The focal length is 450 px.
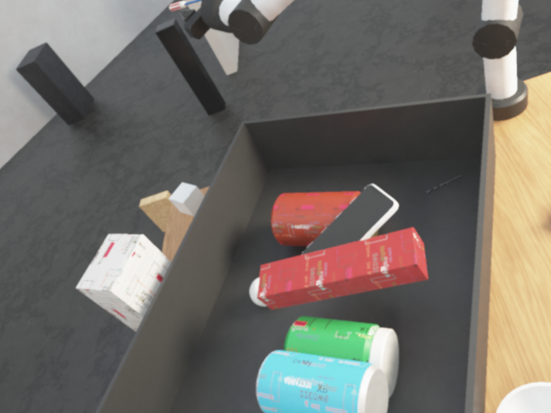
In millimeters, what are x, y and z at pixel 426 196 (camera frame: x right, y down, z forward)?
(229, -15, 684)

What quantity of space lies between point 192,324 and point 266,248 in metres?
0.17

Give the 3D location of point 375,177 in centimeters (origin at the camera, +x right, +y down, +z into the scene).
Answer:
(16.7, -4.9, 75.1)

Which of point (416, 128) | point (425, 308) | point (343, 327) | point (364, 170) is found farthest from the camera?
point (364, 170)

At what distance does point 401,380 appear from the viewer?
1.736ft

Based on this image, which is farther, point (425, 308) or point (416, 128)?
point (416, 128)

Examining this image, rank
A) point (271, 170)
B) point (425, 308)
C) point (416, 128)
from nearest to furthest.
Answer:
point (425, 308)
point (416, 128)
point (271, 170)

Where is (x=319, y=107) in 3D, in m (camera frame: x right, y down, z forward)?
(0.237, -0.532, 2.436)

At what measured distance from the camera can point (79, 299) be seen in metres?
2.21

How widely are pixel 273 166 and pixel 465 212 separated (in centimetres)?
36.5

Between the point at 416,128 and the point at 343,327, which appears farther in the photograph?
the point at 416,128

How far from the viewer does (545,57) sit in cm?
200.4

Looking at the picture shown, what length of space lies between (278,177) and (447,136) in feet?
1.02

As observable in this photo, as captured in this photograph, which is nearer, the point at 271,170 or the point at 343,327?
the point at 343,327

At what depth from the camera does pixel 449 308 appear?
56.0 cm

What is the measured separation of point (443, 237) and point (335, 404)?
0.31m

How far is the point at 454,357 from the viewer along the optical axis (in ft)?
1.71

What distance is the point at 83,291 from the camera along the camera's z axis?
0.62m

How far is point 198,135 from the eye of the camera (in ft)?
8.98

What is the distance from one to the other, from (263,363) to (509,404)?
0.25m

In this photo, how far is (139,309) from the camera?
2.042 feet

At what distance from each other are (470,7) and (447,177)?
223.0 centimetres

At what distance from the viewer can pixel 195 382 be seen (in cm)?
63.9
